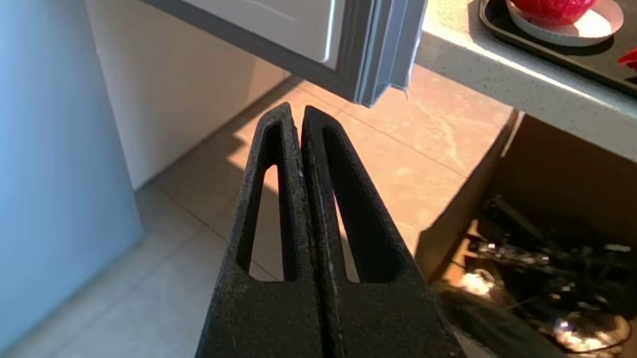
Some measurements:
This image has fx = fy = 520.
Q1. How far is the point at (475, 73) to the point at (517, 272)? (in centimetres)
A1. 91.0cm

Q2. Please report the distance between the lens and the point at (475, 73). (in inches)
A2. 19.9in

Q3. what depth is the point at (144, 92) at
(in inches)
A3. 44.0in

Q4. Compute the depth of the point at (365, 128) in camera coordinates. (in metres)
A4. 1.655m

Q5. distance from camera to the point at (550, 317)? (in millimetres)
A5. 1298mm

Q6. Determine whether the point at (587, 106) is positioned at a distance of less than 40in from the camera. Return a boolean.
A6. true

